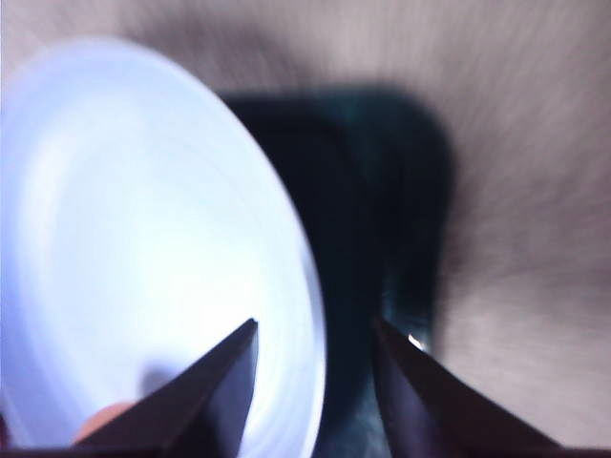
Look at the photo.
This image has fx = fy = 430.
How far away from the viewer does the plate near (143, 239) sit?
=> 188 millimeters
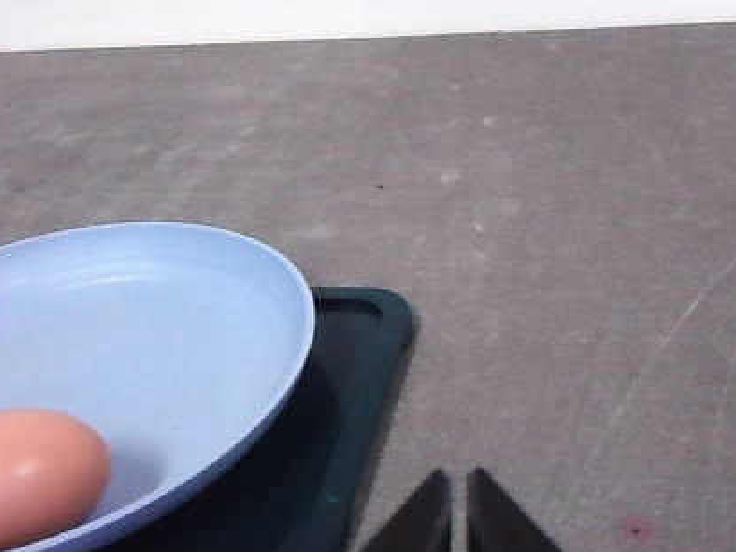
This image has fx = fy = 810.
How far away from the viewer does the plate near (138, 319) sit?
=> 367 millimeters
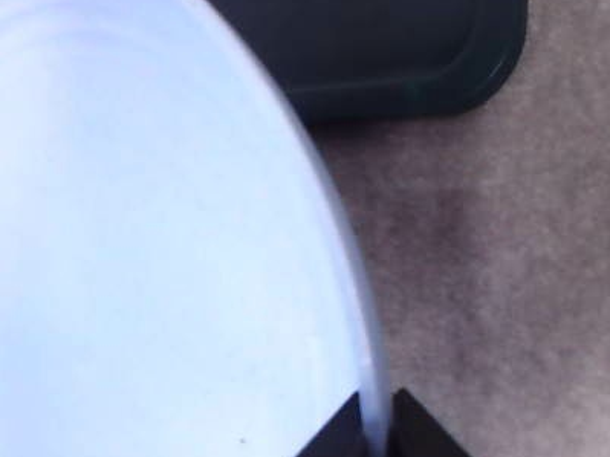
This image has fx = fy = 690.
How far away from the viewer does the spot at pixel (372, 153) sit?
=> 216 millimeters
